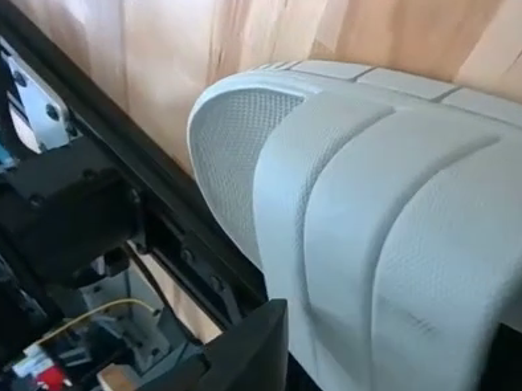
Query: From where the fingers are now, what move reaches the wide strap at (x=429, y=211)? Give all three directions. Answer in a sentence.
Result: Reaching the wide strap at (x=429, y=211) means the fingers travel 0.9 cm right, 3.4 cm up and 2.3 cm back.
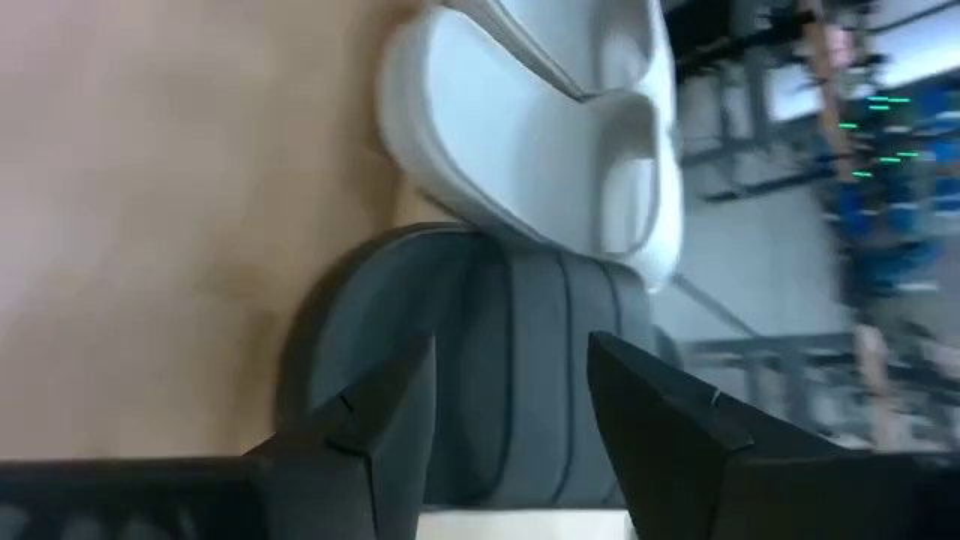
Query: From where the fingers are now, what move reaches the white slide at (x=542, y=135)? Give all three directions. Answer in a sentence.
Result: Reaching the white slide at (x=542, y=135) means the fingers travel 2.1 cm right, 3.1 cm up and 15.2 cm forward.
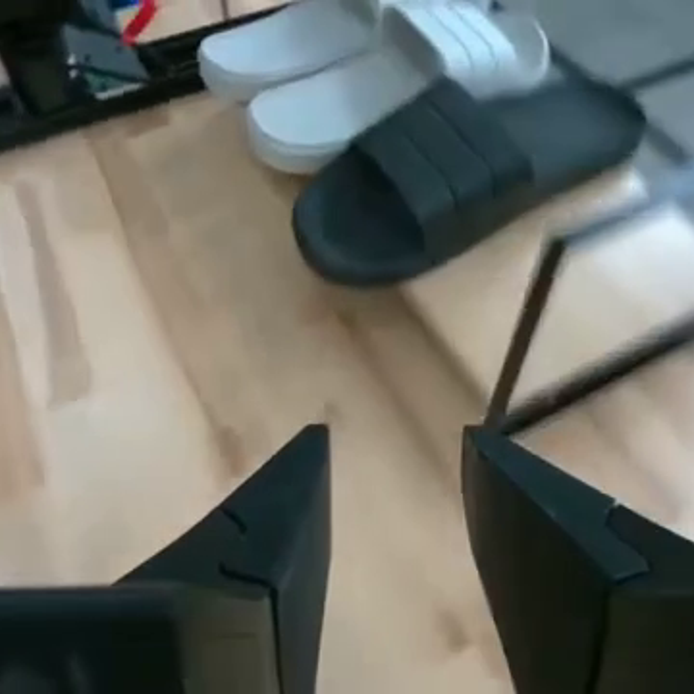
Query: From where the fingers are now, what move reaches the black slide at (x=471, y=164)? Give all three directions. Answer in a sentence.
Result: Reaching the black slide at (x=471, y=164) means the fingers travel 5.9 cm right, 2.4 cm up and 28.4 cm forward.
